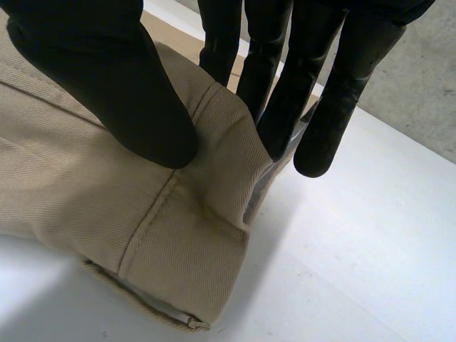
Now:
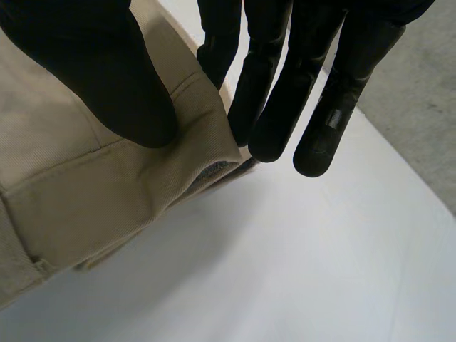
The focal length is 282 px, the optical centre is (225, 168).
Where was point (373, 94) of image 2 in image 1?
[381, 95]
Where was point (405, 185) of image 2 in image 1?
[453, 178]
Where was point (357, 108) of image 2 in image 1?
[369, 114]
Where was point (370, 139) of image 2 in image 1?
[396, 140]
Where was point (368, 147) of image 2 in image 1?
[401, 148]
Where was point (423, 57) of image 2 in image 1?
[423, 47]
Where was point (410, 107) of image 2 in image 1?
[425, 99]
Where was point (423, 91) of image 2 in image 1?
[433, 79]
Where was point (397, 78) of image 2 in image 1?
[401, 74]
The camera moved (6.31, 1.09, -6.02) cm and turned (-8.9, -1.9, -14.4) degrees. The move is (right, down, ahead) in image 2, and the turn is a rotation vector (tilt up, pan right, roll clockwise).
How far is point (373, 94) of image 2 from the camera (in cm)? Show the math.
Same point in image 1: (381, 95)
Lens distortion: small
With the camera's turn undone = (381, 95) rotated by (8.9, 1.9, 14.4) degrees = (420, 91)
Disparity in x = 420 - 373 = 47 px
Pixels from centre = 420 - 225 = 195 px
Depth = (focal length * move right - pixels from centre * move ahead) / disparity = (282 * 6.31 - 195 * (-6.02)) / 47 = (1779.42 - (-1173.9)) / 47 = 2953.32 / 47 = 62.8 cm
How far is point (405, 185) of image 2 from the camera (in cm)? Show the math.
Same point in image 1: (453, 178)
Lens distortion: small
With the camera's turn undone = (453, 178) rotated by (8.9, 1.9, 14.4) degrees = (462, 193)
Disparity in x = 462 - 405 = 57 px
Pixels from centre = 462 - 225 = 237 px
Depth = (focal length * move right - pixels from centre * move ahead) / disparity = (282 * 6.31 - 237 * (-6.02)) / 57 = (1779.42 - (-1426.74)) / 57 = 3206.16 / 57 = 56.2 cm
